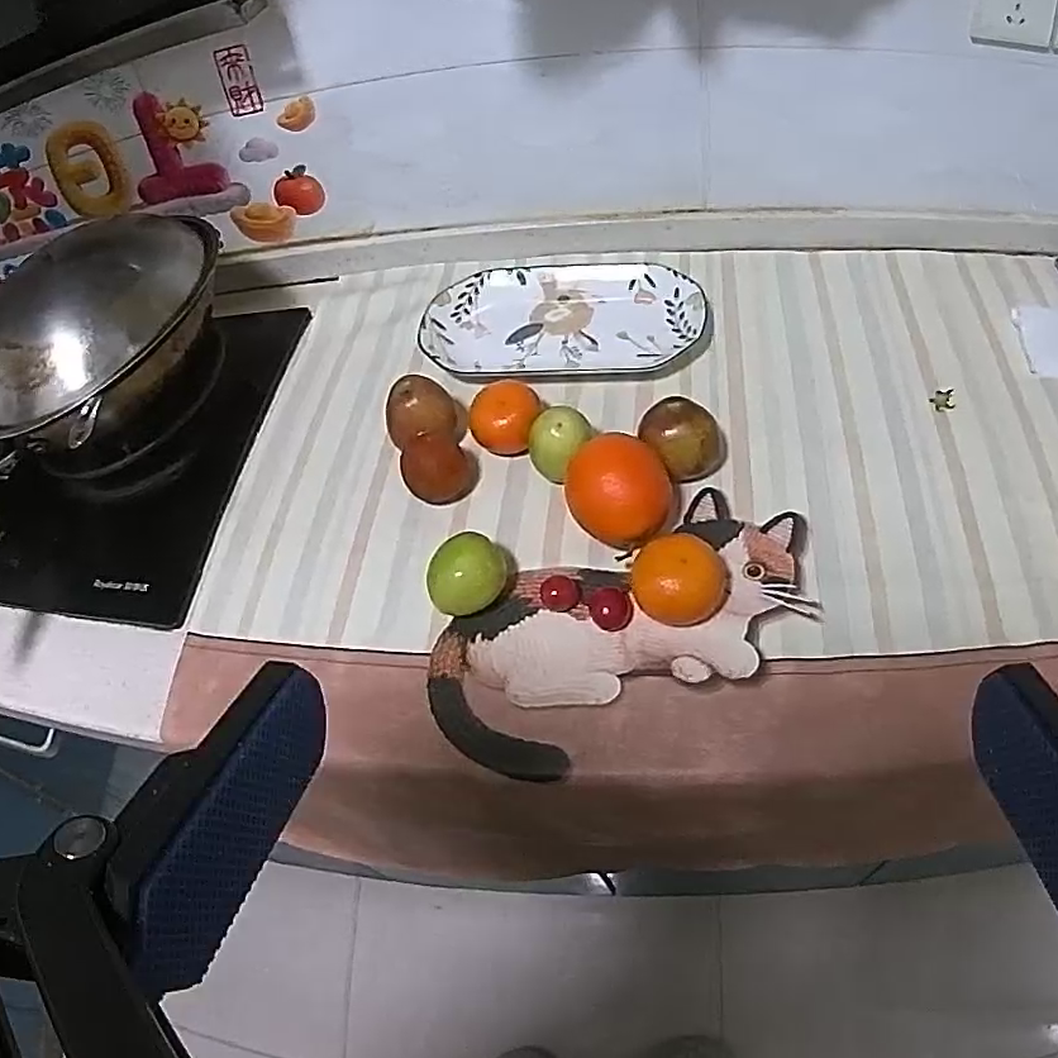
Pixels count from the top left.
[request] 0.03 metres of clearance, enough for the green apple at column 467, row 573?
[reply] No.
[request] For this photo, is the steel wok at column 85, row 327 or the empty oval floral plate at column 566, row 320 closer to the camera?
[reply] The steel wok.
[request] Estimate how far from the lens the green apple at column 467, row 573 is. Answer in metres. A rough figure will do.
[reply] 0.53 metres.
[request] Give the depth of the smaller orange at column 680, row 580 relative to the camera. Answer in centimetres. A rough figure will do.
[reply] 52 centimetres.
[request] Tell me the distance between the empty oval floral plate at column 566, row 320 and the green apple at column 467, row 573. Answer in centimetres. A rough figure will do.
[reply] 31 centimetres.
